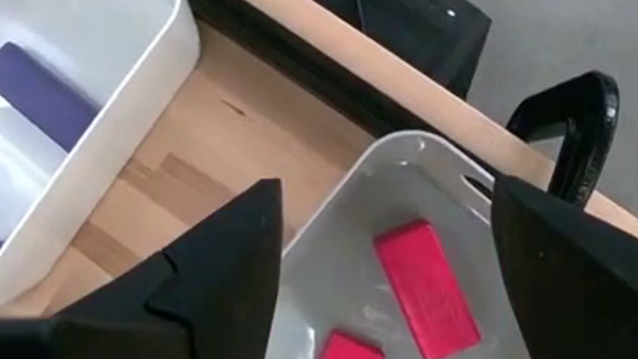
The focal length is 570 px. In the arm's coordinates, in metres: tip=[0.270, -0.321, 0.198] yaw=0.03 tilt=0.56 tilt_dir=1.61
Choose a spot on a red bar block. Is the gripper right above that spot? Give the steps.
Red bar block: pixel (409, 247)
Where the gripper would land: (363, 213)
Error right in the image ≈ 0.022 m
Error up in the image ≈ -0.017 m
Image right, in the arm's axes = (cos(yaw), sin(yaw)) = (cos(0.03), sin(0.03)) = (1.000, 0.030)
Image up, in the arm's axes = (-sin(yaw), cos(yaw)) = (-0.030, 1.000)
Move = error right * image right + error up * image up = 0.022 * (1.000, 0.030) + (-0.017) * (-0.030, 1.000) = (0.023, -0.016) m
Goal = tip + move = (0.270, -0.321) + (0.023, -0.016) = (0.293, -0.337) m
Length of the move = sqrt(0.023^2 + (-0.016)^2) = 0.028 m
Lined up (within 0.02 m)? 0.028 >= 0.02, so no
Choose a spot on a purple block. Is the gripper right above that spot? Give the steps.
Purple block: pixel (42, 98)
Where the gripper would land: (363, 213)
Error right in the image ≈ -0.168 m
Error up in the image ≈ 0.057 m
Image right, in the arm's axes = (cos(yaw), sin(yaw)) = (cos(0.03), sin(0.03)) = (1.000, 0.030)
Image up, in the arm's axes = (-sin(yaw), cos(yaw)) = (-0.030, 1.000)
Move = error right * image right + error up * image up = -0.168 * (1.000, 0.030) + 0.057 * (-0.030, 1.000) = (-0.170, 0.052) m
Goal = tip + move = (0.270, -0.321) + (-0.170, 0.052) = (0.100, -0.269) m
Length of the move = sqrt((-0.170)^2 + 0.052^2) = 0.178 m
Lined up (within 0.02 m)? 0.178 >= 0.02, so no
